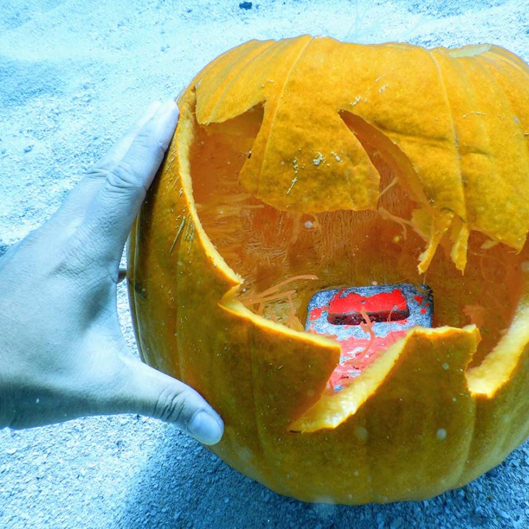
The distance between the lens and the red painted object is 356 mm.
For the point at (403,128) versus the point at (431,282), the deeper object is the point at (431,282).
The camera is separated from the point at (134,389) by 269 mm.
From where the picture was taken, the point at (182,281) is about 261 mm away.
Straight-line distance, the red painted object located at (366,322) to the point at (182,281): 141 mm.
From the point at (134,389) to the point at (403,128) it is 183 mm.
